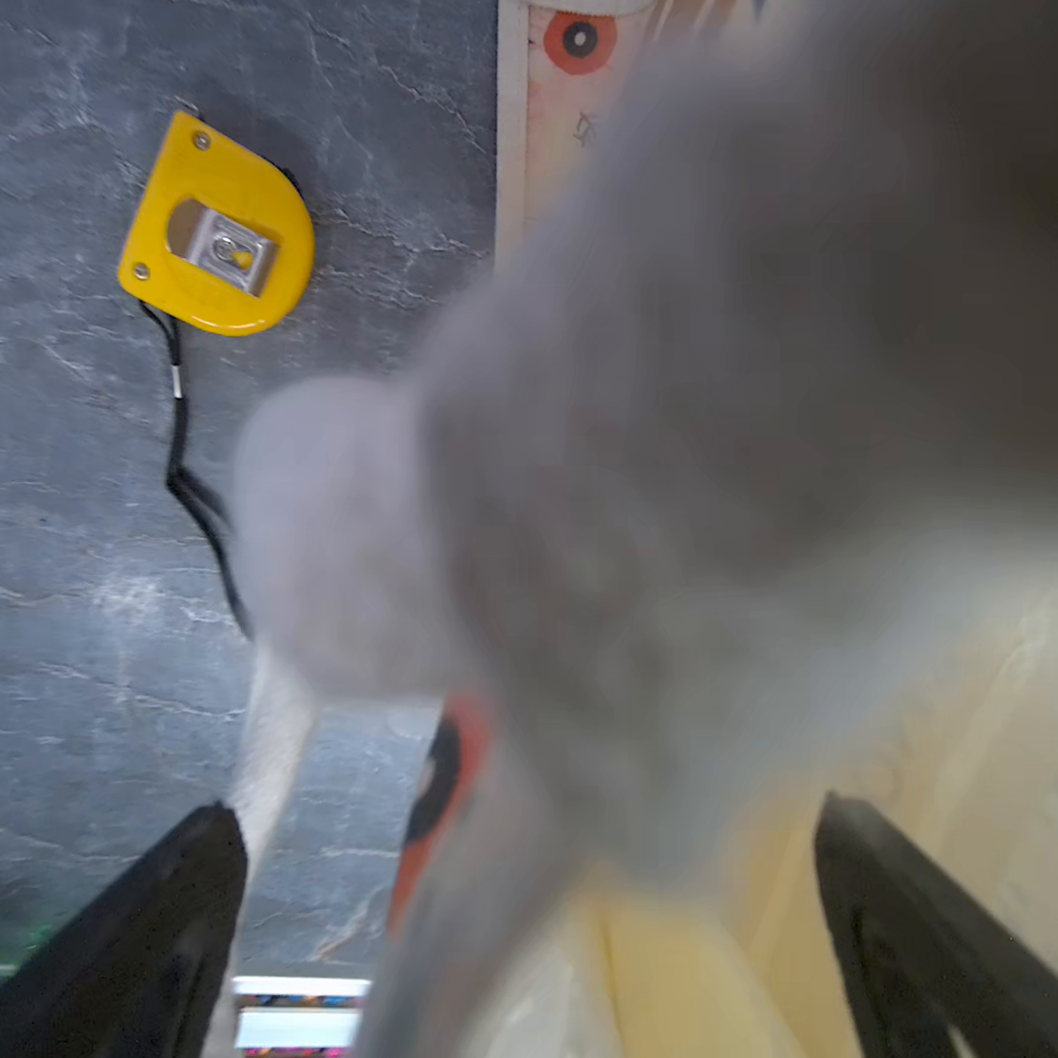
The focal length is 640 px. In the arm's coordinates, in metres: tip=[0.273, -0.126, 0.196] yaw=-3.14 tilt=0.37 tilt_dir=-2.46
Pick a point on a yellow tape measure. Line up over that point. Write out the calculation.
Yellow tape measure: at (218, 225)
Spot straight below the gripper: (377, 505)
Error right in the image ~ -0.049 m
Error up in the image ~ 0.099 m
Image right, in the arm's axes = (cos(yaw), sin(yaw)) = (cos(-3.14), sin(-3.14)) = (-1.000, -0.002)
Image up, in the arm's axes = (-sin(yaw), cos(yaw)) = (0.002, -1.000)
Move = error right * image right + error up * image up = -0.049 * (-1.000, -0.002) + 0.099 * (0.002, -1.000) = (0.049, -0.099) m
Goal = tip + move = (0.273, -0.126) + (0.049, -0.099) = (0.322, -0.225) m
Distance to move = sqrt(0.049**2 + (-0.099)**2) = 0.110 m
Lined up already (within 0.02 m)? 0.110 >= 0.02, so no
